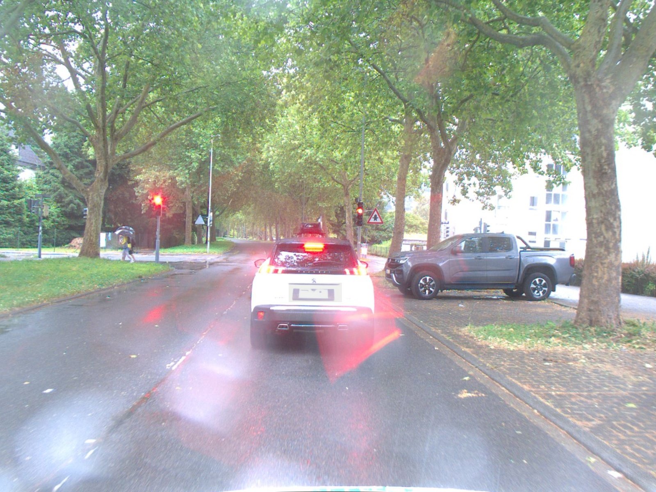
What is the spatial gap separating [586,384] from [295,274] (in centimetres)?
380

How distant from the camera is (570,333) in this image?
10.4 m

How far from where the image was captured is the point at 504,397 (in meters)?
6.62

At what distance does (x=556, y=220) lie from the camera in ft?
192

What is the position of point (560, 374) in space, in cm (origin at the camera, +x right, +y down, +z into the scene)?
(273, 143, 778)

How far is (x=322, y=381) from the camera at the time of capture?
8.84 meters

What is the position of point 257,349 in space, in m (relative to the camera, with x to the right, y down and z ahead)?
(-0.95, 1.33, 8.92)

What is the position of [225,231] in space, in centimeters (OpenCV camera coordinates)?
(-138, -19, 892)

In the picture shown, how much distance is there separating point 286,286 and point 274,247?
542 millimetres

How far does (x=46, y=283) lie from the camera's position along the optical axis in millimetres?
17932

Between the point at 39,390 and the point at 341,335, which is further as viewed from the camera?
the point at 341,335

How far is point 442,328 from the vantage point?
1174 cm

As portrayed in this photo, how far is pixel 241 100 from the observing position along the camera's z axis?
31551 mm

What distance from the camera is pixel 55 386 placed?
6698 mm

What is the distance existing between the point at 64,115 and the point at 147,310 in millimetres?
21417

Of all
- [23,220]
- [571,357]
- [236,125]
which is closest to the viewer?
[571,357]

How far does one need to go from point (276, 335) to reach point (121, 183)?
6450 centimetres

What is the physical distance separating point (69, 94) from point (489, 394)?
104 ft

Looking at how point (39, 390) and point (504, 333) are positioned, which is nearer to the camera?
point (39, 390)

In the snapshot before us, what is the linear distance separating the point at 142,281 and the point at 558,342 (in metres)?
16.2

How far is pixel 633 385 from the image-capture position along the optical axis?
7180mm

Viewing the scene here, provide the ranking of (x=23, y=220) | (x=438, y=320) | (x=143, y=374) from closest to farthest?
(x=143, y=374), (x=438, y=320), (x=23, y=220)

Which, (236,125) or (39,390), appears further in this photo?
(236,125)
